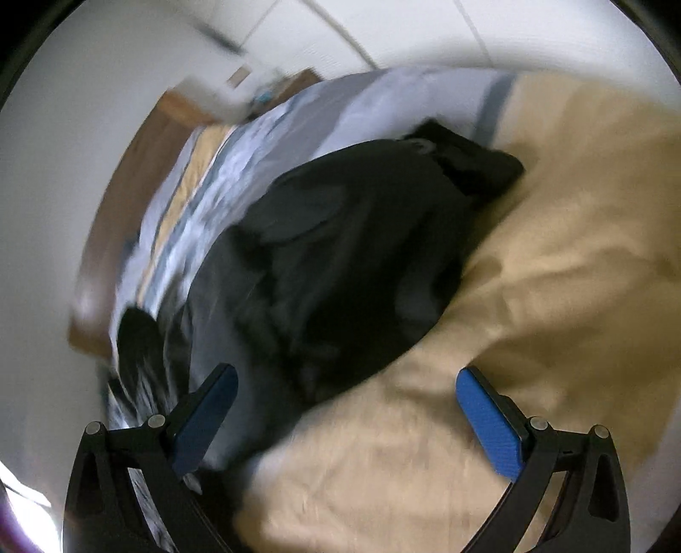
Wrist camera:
**Question:** Pixel <536, 433> or pixel <509, 141>, which one's closer?
**Answer:** pixel <536, 433>

**Question:** Depth of pixel <413, 190> from the viewer?
**Answer:** 11.1 centimeters

**Question:** ok so pixel <381, 296> and pixel <220, 118>, which one is further away from the camera in this shot
**Answer:** pixel <220, 118>

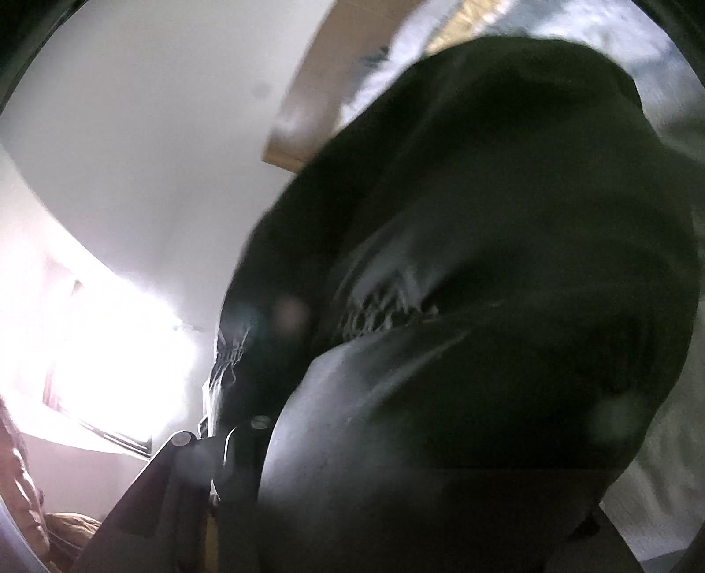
**Question:** Depth of pixel <204, 251> from the viewer?
**Answer:** 162.9 centimeters

**Question:** ok so pixel <165, 340> and pixel <266, 120>, which one is further away from the camera in this shot
**Answer:** pixel <165, 340>

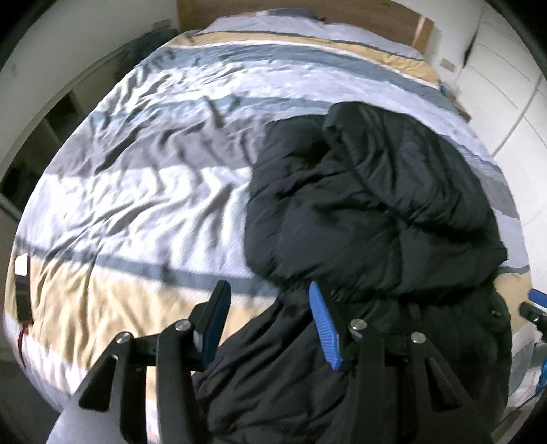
**Question:** Depth of pixel <122, 217> from the viewer?
**Answer:** 29.9 centimeters

**Question:** ok so pixel <381, 167> and pixel <126, 160>, which one is further away from the camera in this shot
**Answer:** pixel <126, 160>

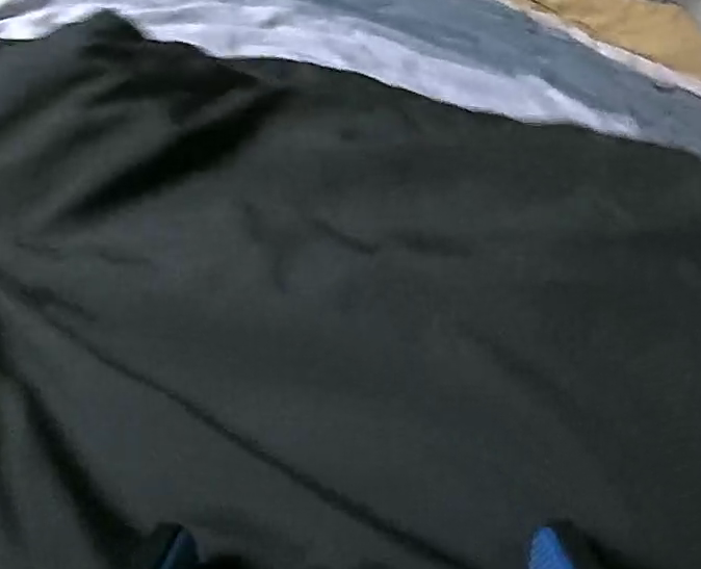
**Question:** Depth of pixel <478, 373> from the viewer?
**Answer:** 13.7 centimeters

**Question:** ok so pixel <443, 16> and pixel <502, 102>, which one is further away from the camera in this shot
**Answer:** pixel <443, 16>

